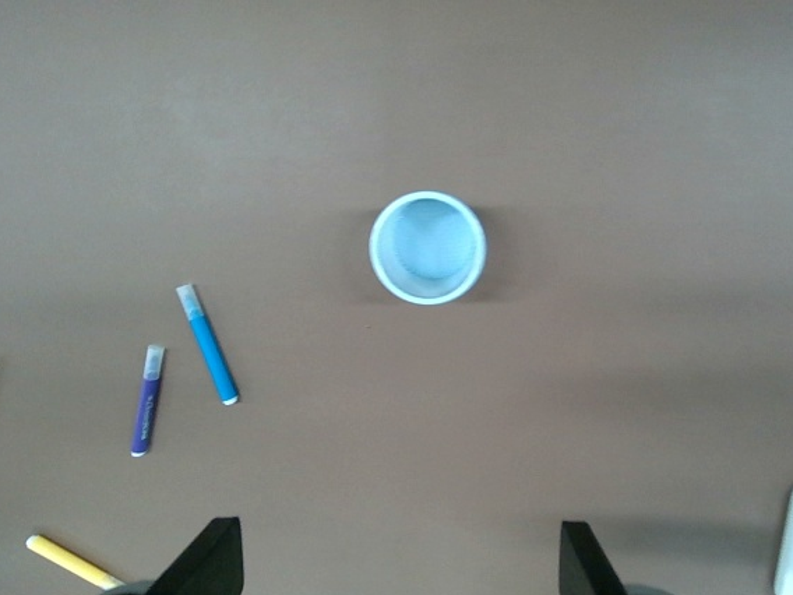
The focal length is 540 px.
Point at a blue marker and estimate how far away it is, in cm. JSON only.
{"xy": [190, 300], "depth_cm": 55.0}
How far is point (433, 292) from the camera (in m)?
0.461
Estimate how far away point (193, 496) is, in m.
0.615
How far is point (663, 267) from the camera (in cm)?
51.5
